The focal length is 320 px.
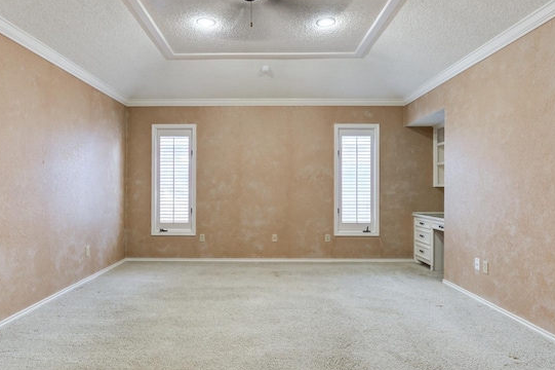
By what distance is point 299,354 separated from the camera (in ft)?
7.70

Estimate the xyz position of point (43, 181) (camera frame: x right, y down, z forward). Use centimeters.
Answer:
(-244, -4, 326)

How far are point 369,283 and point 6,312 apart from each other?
3.90 meters

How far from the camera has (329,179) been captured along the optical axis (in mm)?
5464

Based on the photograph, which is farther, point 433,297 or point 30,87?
point 433,297

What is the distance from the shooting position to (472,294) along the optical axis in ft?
12.0

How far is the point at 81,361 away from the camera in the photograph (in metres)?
2.18

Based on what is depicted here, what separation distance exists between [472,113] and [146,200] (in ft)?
15.7

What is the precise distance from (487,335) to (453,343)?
0.40m

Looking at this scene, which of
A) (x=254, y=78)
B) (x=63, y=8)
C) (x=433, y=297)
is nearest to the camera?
(x=63, y=8)

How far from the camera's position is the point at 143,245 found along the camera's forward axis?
17.4 ft

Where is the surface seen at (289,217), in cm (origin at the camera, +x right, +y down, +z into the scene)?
(20, 55, 543)

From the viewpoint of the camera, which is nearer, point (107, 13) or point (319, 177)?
point (107, 13)

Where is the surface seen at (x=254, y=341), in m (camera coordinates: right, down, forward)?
(-0.18, 1.23, 2.52)

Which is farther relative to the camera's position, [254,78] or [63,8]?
[254,78]

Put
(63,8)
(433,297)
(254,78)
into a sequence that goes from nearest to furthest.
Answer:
1. (63,8)
2. (433,297)
3. (254,78)

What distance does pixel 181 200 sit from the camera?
5.35 metres

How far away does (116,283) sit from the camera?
4.04 m

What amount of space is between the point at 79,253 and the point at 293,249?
3.13m

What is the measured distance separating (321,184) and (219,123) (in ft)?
6.57

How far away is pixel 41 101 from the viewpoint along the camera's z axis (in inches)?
128

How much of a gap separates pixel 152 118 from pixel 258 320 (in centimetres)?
390

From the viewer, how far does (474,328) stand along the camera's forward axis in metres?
2.86
